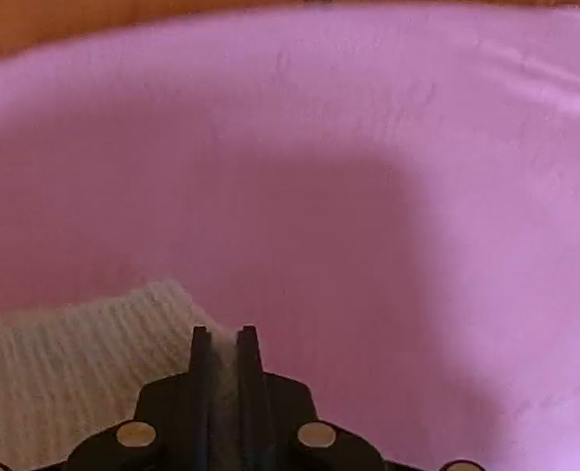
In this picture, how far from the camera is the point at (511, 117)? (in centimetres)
25.1cm
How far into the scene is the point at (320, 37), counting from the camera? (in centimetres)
28.9cm
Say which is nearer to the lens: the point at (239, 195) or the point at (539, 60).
The point at (239, 195)
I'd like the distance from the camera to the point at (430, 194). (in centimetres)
20.6cm
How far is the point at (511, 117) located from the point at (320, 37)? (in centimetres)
12.8cm
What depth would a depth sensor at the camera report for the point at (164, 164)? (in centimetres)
21.1cm
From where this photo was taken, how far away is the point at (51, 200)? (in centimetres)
19.2cm
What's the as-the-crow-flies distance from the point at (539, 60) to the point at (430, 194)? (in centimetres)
19.4cm
